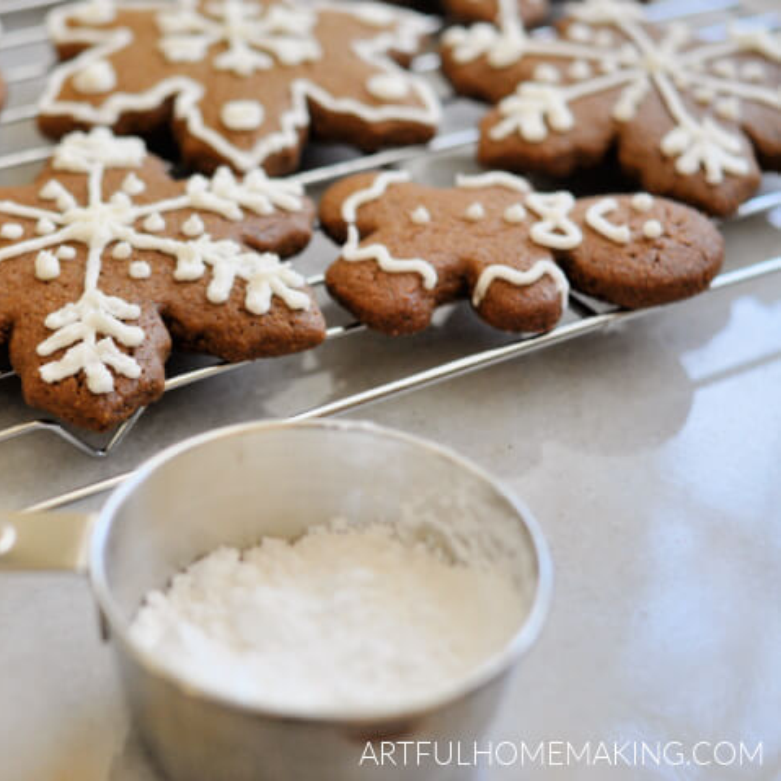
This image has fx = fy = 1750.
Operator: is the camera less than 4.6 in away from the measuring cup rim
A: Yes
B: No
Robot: B
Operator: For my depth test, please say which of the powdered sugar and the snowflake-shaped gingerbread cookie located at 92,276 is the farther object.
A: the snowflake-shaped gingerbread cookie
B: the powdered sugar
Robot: A
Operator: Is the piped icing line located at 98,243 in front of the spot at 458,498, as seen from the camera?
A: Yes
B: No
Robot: B
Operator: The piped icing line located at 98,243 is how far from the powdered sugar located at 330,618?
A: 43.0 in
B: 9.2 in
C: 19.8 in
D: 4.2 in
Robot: D
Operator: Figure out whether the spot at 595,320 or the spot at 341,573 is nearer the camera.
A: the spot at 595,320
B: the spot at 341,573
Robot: B
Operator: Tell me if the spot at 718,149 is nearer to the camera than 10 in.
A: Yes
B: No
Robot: B
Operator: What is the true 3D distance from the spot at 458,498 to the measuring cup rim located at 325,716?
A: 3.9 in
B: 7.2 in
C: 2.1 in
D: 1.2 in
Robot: C
